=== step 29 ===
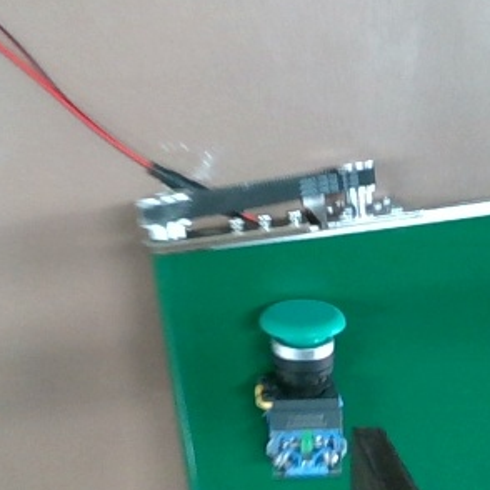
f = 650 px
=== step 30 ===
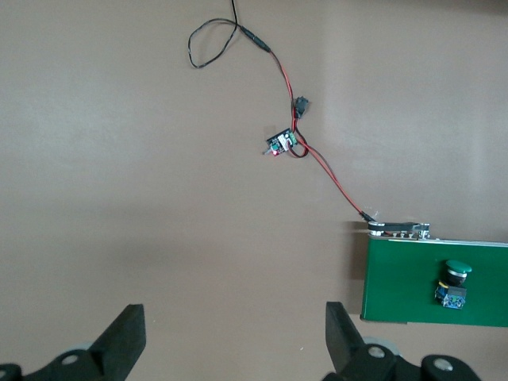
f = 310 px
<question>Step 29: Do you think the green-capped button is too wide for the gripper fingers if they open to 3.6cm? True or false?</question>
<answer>false</answer>
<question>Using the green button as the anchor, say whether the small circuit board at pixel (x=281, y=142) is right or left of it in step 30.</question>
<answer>left</answer>
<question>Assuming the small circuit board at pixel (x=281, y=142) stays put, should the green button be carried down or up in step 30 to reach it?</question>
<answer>up</answer>
